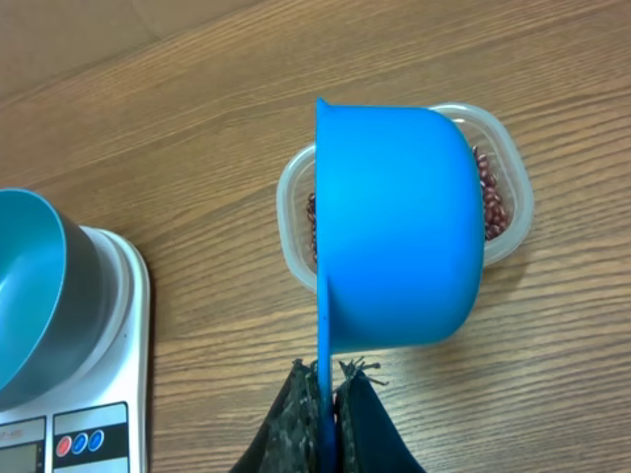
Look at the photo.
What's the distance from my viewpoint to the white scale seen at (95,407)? 0.336m
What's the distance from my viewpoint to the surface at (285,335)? 0.334m
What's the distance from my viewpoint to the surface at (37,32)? 0.507m
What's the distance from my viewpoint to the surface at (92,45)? 0.527m
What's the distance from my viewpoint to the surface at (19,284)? 0.380m
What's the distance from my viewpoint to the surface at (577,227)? 0.298m
